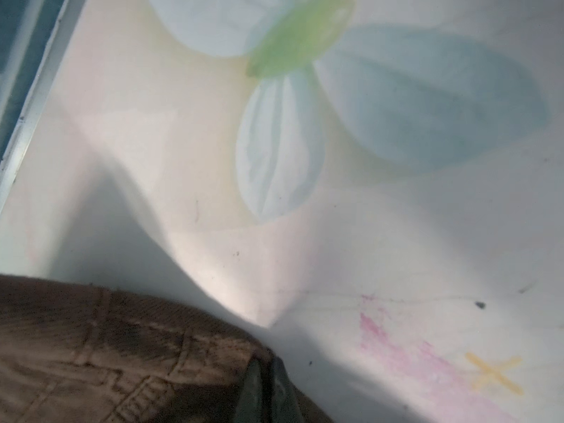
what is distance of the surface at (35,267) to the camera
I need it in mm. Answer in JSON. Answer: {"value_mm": 101}
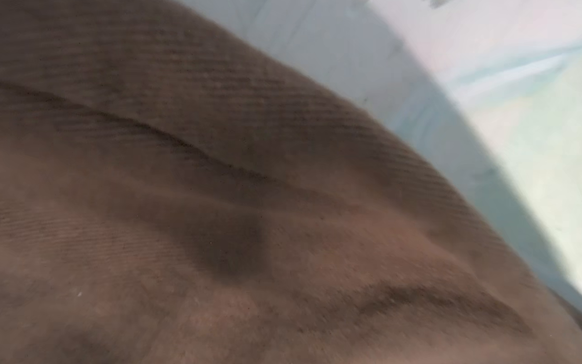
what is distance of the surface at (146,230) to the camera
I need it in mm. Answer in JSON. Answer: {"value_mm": 95}
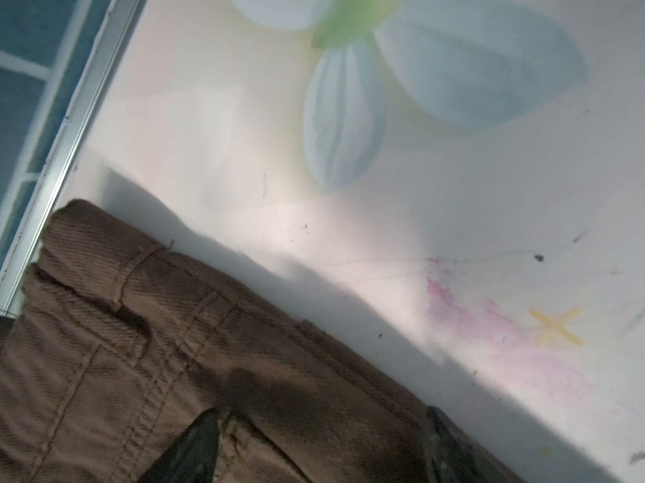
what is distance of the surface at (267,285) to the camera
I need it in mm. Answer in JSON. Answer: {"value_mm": 113}
